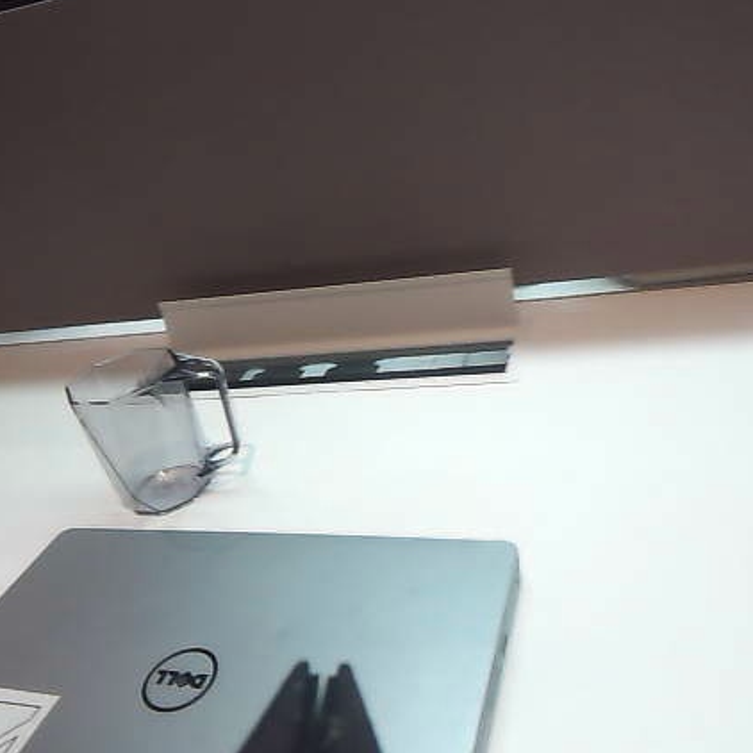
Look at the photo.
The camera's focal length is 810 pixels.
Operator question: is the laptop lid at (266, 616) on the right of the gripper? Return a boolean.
False
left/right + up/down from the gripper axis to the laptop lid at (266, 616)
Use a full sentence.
In the gripper's frame, pointing the fingers straight at the laptop lid at (266, 616) calls for a shift of 0.071 m to the left and 0.266 m down.
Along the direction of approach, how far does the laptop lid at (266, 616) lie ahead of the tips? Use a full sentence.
Measured along the approach axis, the fingertips are short of the laptop lid at (266, 616) by 0.253 m.
